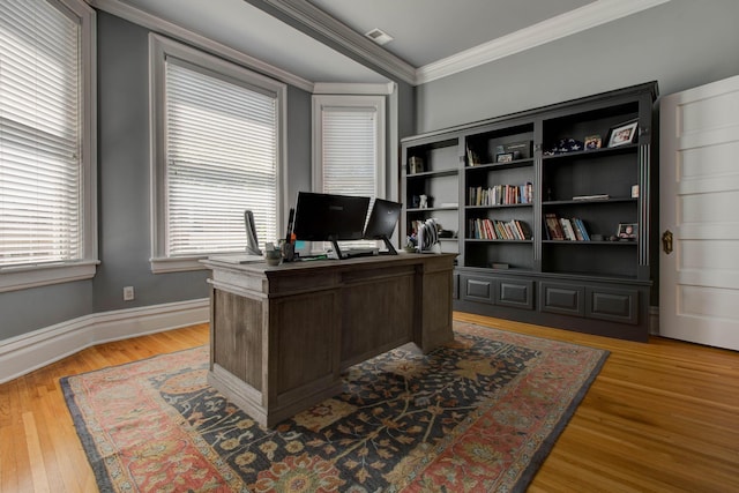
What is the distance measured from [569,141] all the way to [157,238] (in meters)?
4.33

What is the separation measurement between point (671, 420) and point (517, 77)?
382 centimetres

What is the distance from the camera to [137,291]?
10.8 feet

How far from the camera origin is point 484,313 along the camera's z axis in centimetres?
406

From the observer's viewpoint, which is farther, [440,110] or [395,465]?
[440,110]

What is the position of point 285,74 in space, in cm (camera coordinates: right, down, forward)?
(-108, -222, 441)

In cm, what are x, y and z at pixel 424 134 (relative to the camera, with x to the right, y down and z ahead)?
(73, -148, 452)

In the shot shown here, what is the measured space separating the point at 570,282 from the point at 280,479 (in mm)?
3218

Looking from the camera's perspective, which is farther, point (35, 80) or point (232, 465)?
point (35, 80)

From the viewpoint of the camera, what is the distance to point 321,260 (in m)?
2.18

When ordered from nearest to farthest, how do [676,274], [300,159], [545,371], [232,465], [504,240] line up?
[232,465] < [545,371] < [676,274] < [504,240] < [300,159]

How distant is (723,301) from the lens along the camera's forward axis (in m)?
2.87

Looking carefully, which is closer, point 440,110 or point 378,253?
point 378,253

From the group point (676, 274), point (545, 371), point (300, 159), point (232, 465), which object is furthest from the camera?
point (300, 159)

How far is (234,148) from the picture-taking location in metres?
4.02

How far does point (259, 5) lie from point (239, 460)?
143 inches

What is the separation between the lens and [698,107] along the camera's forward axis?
2.95 meters

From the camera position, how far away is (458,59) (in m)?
4.57

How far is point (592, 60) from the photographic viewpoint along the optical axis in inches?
145

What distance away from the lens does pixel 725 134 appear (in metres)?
2.81

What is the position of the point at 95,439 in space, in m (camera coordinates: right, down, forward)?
(-1.29, 0.91, 1.61)

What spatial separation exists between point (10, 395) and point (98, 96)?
7.91 feet

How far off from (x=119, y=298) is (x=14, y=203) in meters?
1.11
